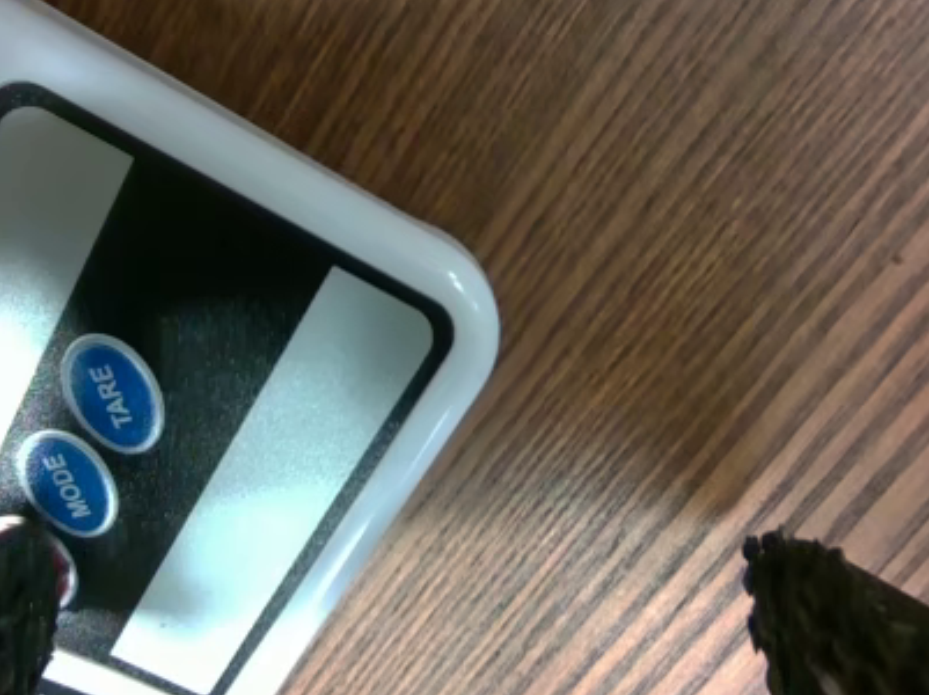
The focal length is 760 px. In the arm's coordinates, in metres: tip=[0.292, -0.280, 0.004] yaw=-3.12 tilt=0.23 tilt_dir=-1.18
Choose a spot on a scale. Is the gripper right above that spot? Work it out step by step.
Scale: pixel (56, 313)
Spot straight below the gripper: (424, 509)
Gap right in the image ≈ -0.040 m
Gap up in the image ≈ 0.035 m
Image right, in the arm's axes = (cos(yaw), sin(yaw)) = (cos(-3.12), sin(-3.12)) = (-1.000, -0.022)
Image up, in the arm's axes = (-sin(yaw), cos(yaw)) = (0.022, -1.000)
Move = gap right · image right + gap up · image up = -0.040 · (-1.000, -0.022) + 0.035 · (0.022, -1.000) = (0.041, -0.034) m
New position = tip + move = (0.292, -0.280) + (0.041, -0.034) = (0.333, -0.314) m
Length of the move = √(0.041² + (-0.034)²) = 0.053 m
Lined up (within 0.02 m)? 0.053 ≥ 0.02, so no
